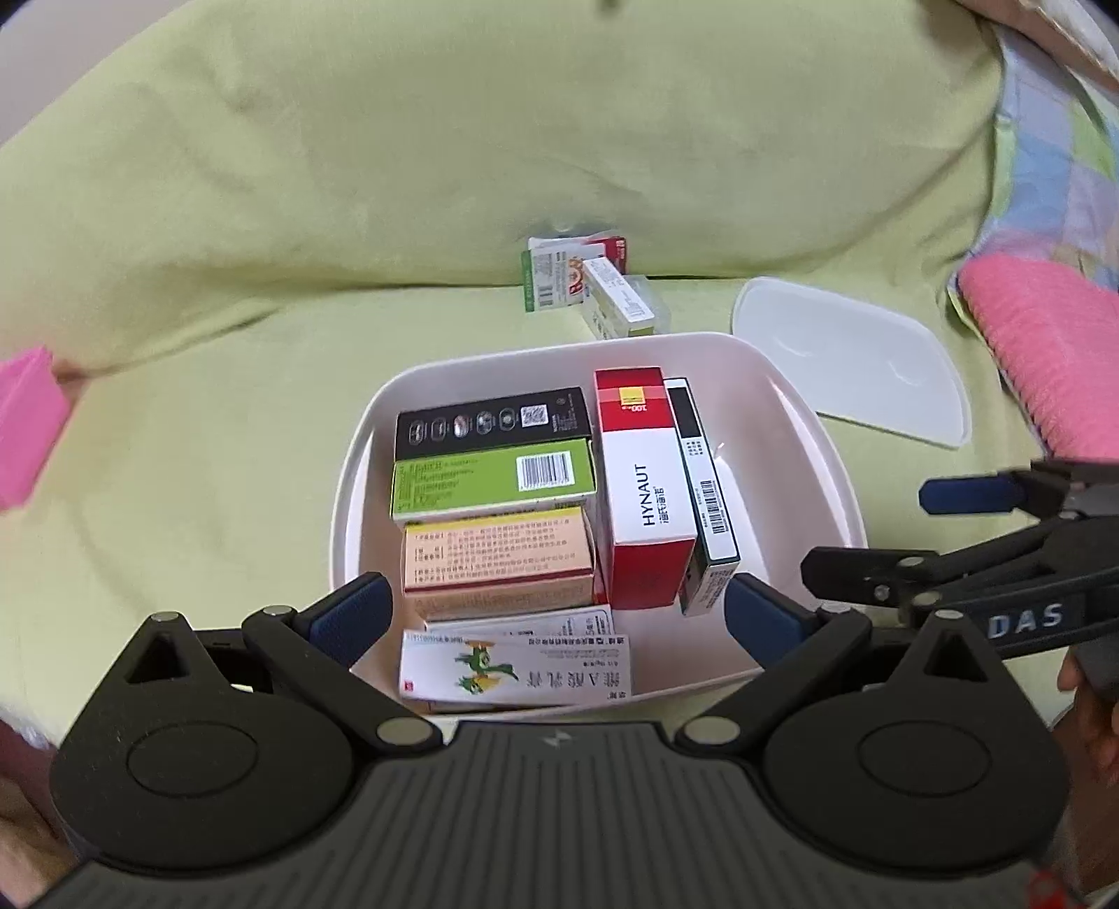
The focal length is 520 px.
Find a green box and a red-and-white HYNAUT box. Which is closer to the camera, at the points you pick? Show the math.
Green box: at (550, 475), depth ≈ 30.2 cm
Red-and-white HYNAUT box: at (650, 522), depth ≈ 27.4 cm
Depths: 27.4 < 30.2
Closer: red-and-white HYNAUT box
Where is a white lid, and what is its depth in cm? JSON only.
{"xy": [864, 364], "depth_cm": 49.8}
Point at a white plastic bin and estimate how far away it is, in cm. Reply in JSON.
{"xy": [787, 487], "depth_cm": 32.9}
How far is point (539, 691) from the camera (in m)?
0.252
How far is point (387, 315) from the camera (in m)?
0.597
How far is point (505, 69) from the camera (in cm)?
40.2
